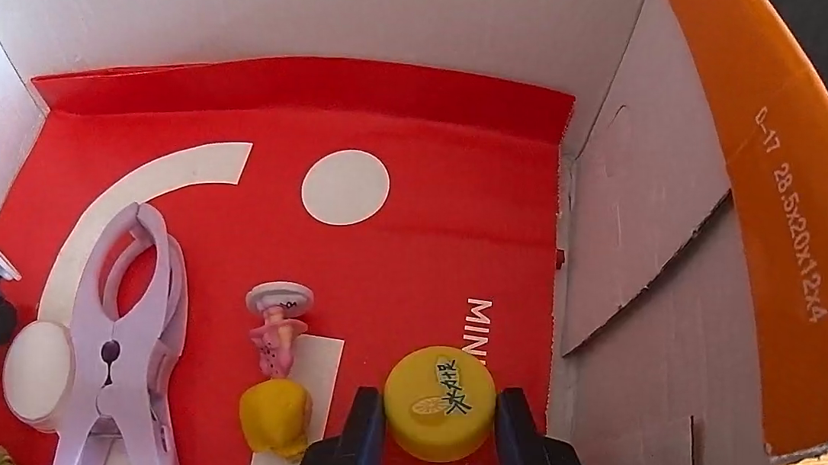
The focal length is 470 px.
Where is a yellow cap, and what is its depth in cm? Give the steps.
Location: (438, 393)
Endpoints: (439, 346), (439, 461)
Apparent size = 461 − 346 = 115 px
Physical size ≈ 3.0 cm
Depth = focal length × physical size / apparent size = 470 × 3.0 / 115 = 12.3 cm
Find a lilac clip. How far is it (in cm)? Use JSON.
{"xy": [128, 355], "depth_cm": 11.6}
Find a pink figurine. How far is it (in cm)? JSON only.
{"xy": [277, 300], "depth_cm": 13.0}
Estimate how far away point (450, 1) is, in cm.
12.8
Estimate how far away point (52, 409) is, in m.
0.112
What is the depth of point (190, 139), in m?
0.171
